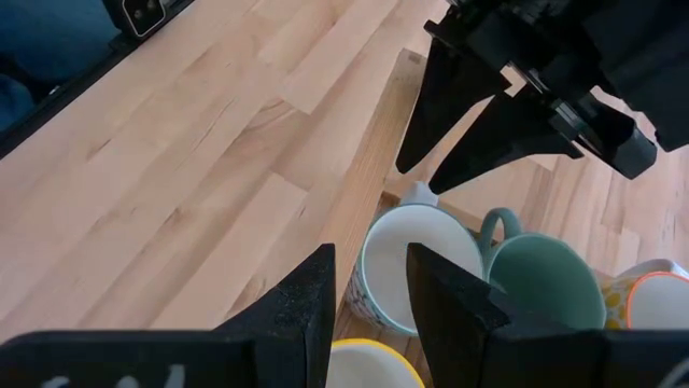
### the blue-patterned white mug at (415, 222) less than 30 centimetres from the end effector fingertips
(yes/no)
yes

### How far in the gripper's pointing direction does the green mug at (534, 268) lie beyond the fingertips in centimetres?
15.8 centimetres along the approach axis.

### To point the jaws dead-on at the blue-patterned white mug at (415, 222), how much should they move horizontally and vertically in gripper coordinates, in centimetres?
The sideways and vertical offset from the gripper's axis to the blue-patterned white mug at (415, 222) is 3.9 centimetres to the right and 4.3 centimetres down.

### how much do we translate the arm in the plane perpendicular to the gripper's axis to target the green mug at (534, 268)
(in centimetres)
It needs 15.3 centimetres to the right and 10.4 centimetres down.

